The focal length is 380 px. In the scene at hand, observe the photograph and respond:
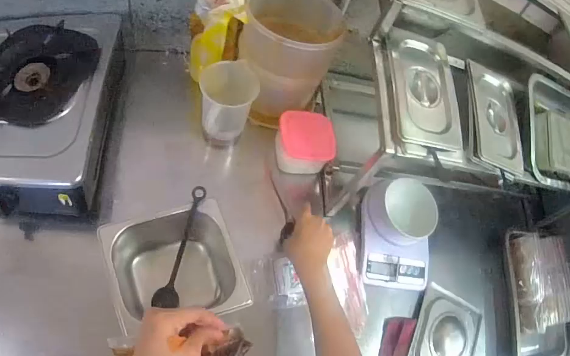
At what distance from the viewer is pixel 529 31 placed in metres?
0.68

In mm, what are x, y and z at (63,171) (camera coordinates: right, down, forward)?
(-315, -15, 471)

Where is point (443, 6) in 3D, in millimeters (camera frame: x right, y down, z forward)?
(234, -243, 462)

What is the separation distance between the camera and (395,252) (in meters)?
0.63

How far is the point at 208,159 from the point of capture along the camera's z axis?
732 millimetres

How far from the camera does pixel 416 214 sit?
61.4 centimetres

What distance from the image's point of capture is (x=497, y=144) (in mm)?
521

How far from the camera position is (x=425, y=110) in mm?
505

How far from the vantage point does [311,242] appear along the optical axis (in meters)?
0.52

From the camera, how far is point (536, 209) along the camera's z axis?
73.6cm

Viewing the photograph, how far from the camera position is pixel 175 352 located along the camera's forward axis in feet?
1.00
